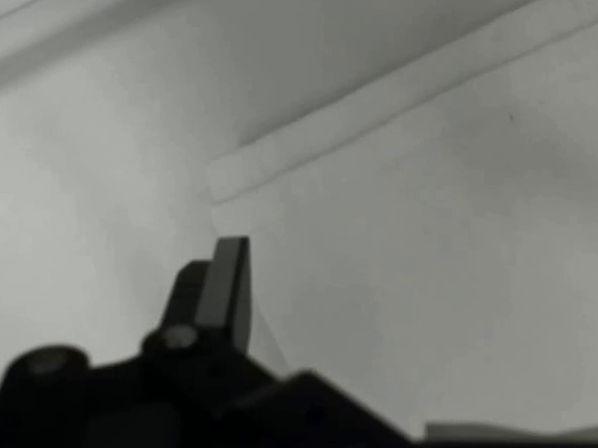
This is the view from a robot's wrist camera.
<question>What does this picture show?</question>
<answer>It shows a black robotic gripper in front of smooth, pale grey surfaces with a raised diagonal ledge.</answer>
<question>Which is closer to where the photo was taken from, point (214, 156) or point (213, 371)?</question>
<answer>Point (213, 371).</answer>
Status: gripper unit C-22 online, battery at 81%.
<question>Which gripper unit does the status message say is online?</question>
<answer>The gripper unit that is online is C-22.</answer>
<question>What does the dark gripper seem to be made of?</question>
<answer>It looks like black plastic or dark-coated metal, though the blur makes it hard to be sure.</answer>
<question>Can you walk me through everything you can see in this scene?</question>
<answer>A dark gripper with rounded, bolt-like parts reaches in from the lower left. Behind it are plain, pale grey surfaces, with a raised strip or ledge running diagonally toward the upper right. The view is tilted and a bit blurry, and no loose objects stand out clearly.</answer>
